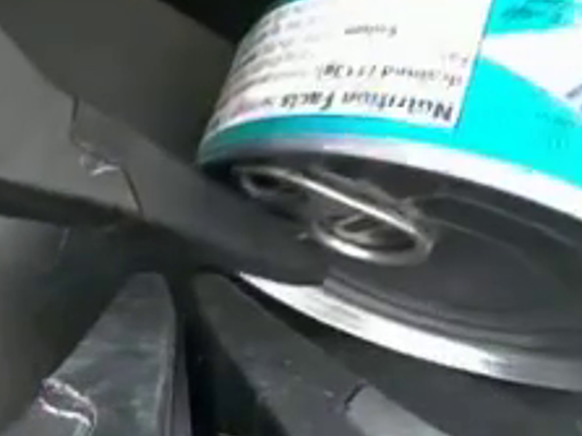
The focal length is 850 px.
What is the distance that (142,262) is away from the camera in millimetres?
201

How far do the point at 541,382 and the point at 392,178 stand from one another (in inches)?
2.94

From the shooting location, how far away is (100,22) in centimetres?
23.4

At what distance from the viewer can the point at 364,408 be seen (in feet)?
0.24

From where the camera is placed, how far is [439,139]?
11.5cm

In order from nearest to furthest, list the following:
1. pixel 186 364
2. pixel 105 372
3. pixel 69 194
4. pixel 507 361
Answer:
pixel 105 372
pixel 186 364
pixel 69 194
pixel 507 361

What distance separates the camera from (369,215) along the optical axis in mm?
137

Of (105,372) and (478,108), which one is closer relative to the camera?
(105,372)

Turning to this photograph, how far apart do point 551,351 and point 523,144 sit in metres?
0.07

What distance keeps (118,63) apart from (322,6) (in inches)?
4.34

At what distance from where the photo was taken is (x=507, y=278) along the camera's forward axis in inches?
5.66

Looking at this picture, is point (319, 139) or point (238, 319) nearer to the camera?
point (238, 319)

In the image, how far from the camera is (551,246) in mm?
126

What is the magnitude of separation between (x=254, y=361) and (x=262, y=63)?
6.7 centimetres

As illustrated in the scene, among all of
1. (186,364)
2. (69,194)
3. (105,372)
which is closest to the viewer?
(105,372)

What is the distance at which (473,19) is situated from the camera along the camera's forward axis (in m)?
0.12

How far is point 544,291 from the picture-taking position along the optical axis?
0.14 meters

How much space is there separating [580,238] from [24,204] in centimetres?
7.6

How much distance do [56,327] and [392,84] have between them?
111mm

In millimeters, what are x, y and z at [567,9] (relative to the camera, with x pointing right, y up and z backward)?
(35, 27, -119)

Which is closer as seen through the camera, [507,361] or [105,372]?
[105,372]

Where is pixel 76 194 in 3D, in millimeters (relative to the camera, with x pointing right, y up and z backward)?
(-31, 3, -121)

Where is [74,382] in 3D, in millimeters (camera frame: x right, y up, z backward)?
(-19, -14, -73)
